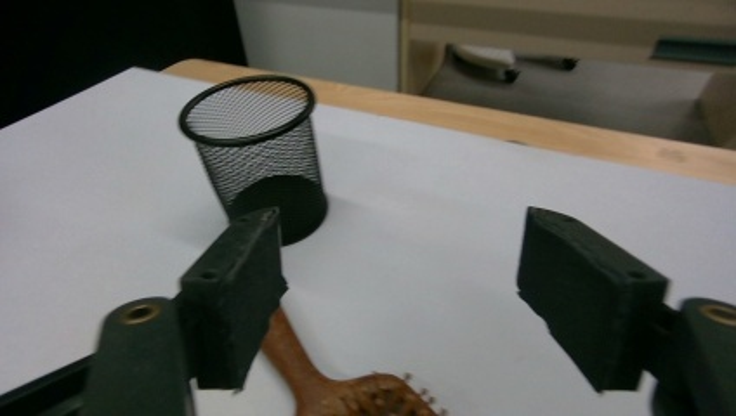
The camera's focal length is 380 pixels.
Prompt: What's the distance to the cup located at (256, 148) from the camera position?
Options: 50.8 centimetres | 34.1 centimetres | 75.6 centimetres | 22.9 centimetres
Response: 22.9 centimetres

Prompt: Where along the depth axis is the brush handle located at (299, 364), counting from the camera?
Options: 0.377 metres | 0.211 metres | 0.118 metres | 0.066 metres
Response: 0.211 metres

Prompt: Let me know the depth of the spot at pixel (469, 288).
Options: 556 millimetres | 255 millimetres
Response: 255 millimetres

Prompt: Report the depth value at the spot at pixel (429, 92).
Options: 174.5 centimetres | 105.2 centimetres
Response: 174.5 centimetres

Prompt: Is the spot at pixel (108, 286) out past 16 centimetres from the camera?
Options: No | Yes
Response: Yes

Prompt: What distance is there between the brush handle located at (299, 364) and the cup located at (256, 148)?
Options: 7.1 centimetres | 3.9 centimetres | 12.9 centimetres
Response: 12.9 centimetres

